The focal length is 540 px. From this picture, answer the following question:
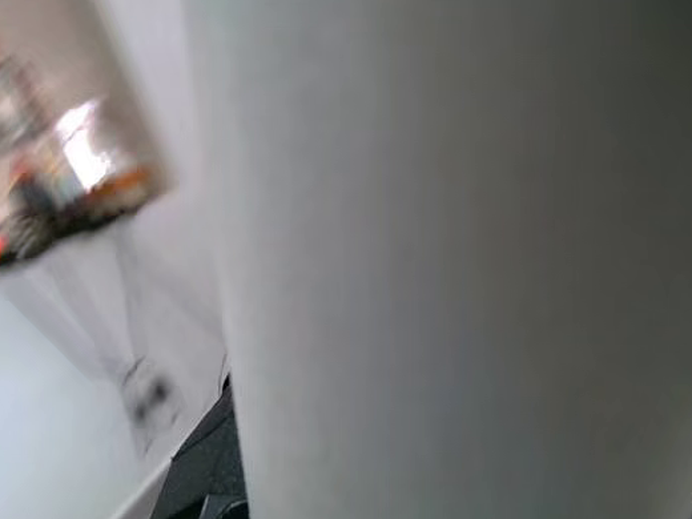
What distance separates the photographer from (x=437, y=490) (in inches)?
2.17

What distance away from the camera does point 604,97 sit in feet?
0.157

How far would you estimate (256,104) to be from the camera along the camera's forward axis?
0.170 ft

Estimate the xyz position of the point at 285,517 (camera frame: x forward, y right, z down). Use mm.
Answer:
(63, -7, 31)

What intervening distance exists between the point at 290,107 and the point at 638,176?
3.2cm

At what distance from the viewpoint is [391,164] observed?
5.1 centimetres

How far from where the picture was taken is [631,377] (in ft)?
0.166

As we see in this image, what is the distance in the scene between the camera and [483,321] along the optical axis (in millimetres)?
51

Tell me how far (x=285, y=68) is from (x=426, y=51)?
0.013 meters

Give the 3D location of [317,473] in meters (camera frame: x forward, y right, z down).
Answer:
(0.058, -0.003, 0.023)

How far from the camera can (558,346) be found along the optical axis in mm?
51

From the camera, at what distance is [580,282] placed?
5.0 cm

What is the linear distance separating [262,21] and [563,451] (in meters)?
0.051

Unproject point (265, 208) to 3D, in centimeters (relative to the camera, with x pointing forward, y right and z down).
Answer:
(5.3, -0.8, -0.5)

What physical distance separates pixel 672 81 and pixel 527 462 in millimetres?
38

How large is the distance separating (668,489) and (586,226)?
0.103 feet

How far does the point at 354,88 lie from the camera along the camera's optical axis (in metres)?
0.051
